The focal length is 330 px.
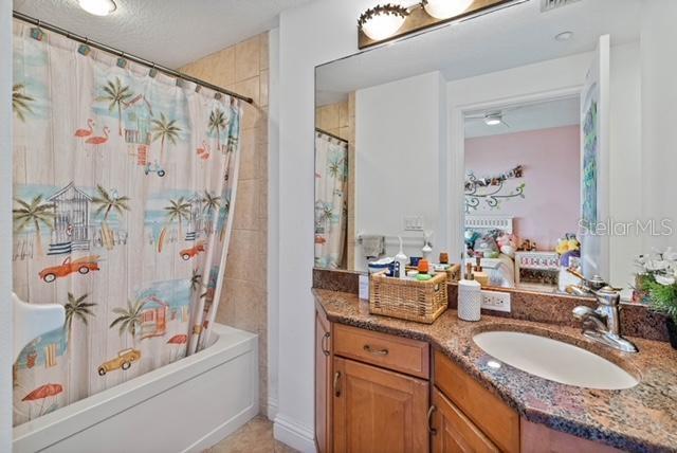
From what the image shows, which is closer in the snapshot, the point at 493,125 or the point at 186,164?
the point at 493,125

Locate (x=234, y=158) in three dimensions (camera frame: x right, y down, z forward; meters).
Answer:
(-0.65, -0.43, 2.06)

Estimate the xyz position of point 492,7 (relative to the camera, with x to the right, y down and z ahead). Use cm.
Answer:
(64, -91, 137)

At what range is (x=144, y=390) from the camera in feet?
4.92

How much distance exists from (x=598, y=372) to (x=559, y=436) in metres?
0.46

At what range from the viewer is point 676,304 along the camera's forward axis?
94cm

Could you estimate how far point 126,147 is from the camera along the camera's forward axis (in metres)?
1.56

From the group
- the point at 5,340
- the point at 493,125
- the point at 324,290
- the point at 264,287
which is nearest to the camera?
the point at 5,340

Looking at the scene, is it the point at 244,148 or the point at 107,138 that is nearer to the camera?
the point at 107,138

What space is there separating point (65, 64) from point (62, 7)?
34.0 inches

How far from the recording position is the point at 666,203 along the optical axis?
1.07m

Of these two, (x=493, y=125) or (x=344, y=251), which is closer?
(x=493, y=125)

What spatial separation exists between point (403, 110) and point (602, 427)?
138 centimetres

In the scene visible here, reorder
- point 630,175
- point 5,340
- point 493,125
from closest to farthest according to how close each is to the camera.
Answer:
point 5,340 → point 630,175 → point 493,125

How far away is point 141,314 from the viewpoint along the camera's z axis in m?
1.64

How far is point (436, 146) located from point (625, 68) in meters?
0.69

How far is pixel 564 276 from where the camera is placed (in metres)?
1.28

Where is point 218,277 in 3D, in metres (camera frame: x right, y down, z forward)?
(-0.73, 0.31, 2.00)

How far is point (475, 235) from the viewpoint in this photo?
4.76 feet

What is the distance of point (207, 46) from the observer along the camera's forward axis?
227 centimetres

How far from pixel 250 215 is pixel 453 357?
1600mm

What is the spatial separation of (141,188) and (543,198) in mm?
1813

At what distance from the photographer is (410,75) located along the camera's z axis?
5.22 ft
